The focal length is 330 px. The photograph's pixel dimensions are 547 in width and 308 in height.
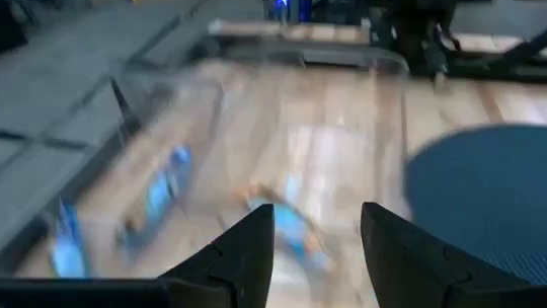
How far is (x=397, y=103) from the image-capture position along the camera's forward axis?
18.55 inches

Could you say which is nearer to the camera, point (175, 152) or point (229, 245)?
point (229, 245)

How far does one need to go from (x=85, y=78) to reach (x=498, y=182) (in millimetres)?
2575

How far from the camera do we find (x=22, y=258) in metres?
0.304

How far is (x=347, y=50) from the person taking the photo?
57.0 cm

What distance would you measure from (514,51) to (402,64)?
0.161 metres

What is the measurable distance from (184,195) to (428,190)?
260 mm

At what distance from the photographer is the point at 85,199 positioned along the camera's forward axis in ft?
1.189

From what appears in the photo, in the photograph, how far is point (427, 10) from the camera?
0.489 meters

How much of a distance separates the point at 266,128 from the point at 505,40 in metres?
0.516

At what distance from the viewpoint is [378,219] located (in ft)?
0.292

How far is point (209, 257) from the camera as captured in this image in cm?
6.9

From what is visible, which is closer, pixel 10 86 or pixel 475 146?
pixel 475 146

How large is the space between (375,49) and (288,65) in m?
0.151

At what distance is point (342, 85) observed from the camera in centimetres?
51.8

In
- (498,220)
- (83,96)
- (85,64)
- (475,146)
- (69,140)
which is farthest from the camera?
(85,64)

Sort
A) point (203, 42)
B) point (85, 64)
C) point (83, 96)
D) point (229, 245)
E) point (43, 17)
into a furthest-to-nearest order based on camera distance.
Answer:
point (43, 17), point (85, 64), point (83, 96), point (203, 42), point (229, 245)

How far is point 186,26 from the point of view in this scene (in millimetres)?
2917

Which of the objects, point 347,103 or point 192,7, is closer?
point 347,103

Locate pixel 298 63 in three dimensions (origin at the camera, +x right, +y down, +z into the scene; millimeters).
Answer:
(44, -159, 581)

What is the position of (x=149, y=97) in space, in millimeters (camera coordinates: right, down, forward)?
(-144, -65, 390)

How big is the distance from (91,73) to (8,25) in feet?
2.852

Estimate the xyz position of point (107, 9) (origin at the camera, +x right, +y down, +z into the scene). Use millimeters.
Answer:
(-1641, -1433, 3354)
